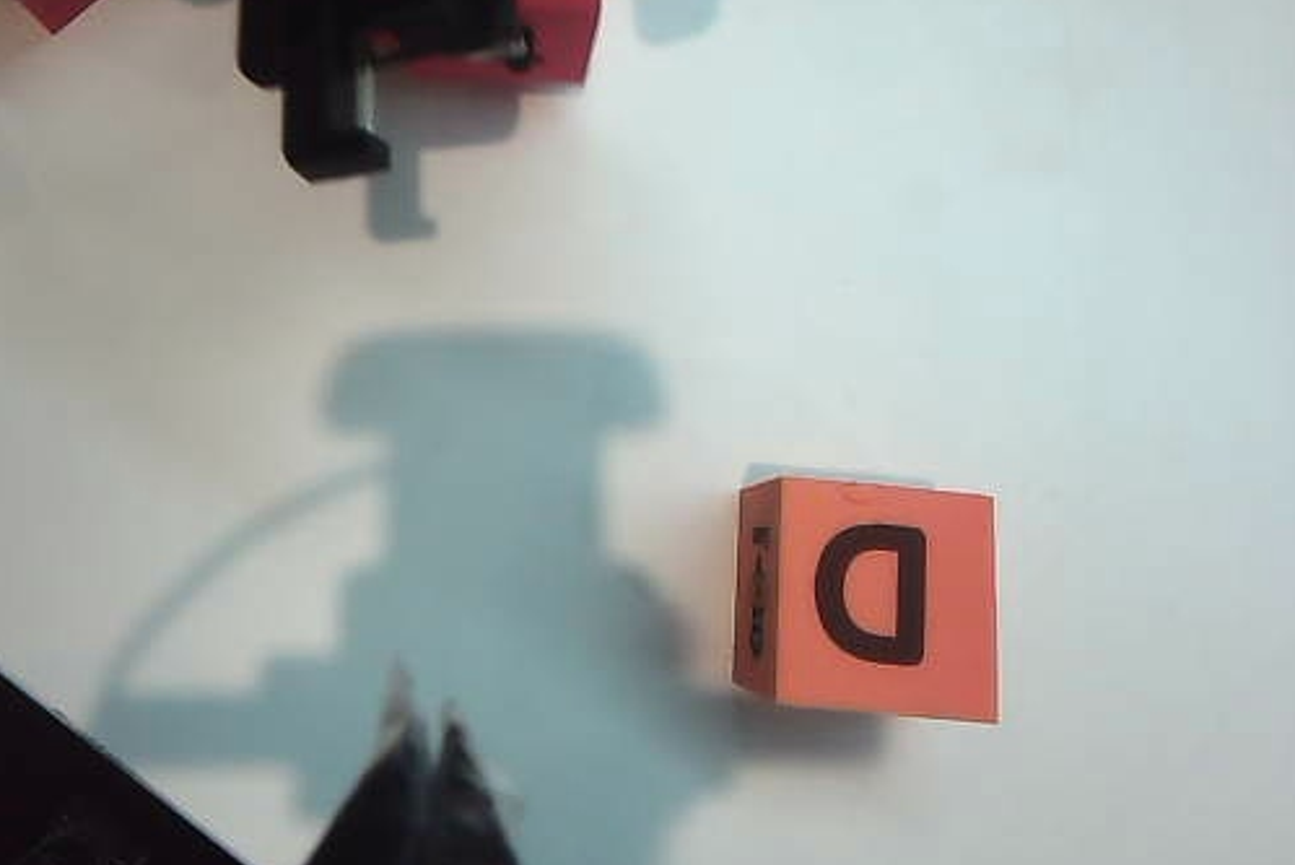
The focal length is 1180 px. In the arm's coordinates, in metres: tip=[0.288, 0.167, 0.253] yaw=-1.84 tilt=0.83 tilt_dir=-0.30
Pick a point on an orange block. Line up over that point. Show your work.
Orange block: at (868, 583)
Spot straight below the gripper: (484, 667)
Offset right in the image ≈ 0.089 m
Offset up in the image ≈ 0.021 m
Image right, in the arm's axes = (cos(yaw), sin(yaw)) = (cos(-1.84), sin(-1.84)) = (-0.266, -0.964)
Image up, in the arm's axes = (-sin(yaw), cos(yaw)) = (0.964, -0.266)
Move = offset right × image right + offset up × image up = 0.089 × (-0.266, -0.964) + 0.021 × (0.964, -0.266) = (-0.003, -0.091) m
Target = tip + move = (0.288, 0.167) + (-0.003, -0.091) = (0.285, 0.076) m
Length of the move = √((-0.003)² + (-0.091)²) = 0.091 m
Lined up to begin with (within 0.02 m)? 0.091 ≥ 0.02, so no
